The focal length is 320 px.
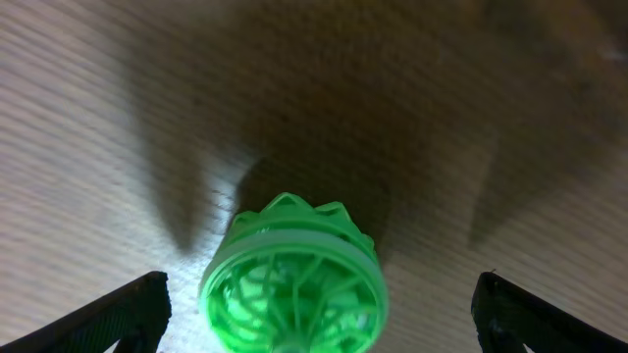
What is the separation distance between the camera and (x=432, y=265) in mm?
111

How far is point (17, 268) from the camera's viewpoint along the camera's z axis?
0.111 m

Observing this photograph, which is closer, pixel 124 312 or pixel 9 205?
pixel 124 312

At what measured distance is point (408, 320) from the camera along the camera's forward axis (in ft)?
0.401

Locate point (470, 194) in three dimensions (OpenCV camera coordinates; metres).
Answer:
(0.048, 0.006, 0.100)

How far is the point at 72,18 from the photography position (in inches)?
3.07

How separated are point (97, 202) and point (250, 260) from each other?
5.7 centimetres

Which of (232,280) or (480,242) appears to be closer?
(232,280)

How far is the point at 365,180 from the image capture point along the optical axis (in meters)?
0.097

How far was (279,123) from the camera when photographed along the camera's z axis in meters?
0.090

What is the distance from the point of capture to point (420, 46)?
3.21 inches

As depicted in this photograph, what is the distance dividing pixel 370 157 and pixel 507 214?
0.050 metres

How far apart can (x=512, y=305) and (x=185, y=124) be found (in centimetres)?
9.7

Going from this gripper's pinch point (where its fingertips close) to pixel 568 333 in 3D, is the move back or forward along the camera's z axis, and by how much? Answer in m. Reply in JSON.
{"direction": "back", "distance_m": 0.034}

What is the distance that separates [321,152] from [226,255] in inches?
1.52

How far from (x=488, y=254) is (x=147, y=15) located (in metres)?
0.125

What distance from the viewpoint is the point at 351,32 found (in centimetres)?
8.0

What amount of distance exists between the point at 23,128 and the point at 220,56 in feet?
0.202

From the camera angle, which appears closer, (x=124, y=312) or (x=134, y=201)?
(x=124, y=312)

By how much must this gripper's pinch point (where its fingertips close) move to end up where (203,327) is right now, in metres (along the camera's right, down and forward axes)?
(-0.043, 0.025, 0.028)

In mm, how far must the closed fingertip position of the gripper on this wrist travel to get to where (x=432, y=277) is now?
46

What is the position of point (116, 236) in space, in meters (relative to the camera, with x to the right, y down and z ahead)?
(-0.067, 0.020, 0.105)

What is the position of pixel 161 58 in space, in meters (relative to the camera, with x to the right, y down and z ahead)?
(-0.040, -0.031, 0.082)

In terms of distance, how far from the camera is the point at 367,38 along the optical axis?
81mm

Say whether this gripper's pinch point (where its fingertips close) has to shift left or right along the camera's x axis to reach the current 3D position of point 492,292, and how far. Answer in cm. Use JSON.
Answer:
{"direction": "right", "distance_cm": 4.9}
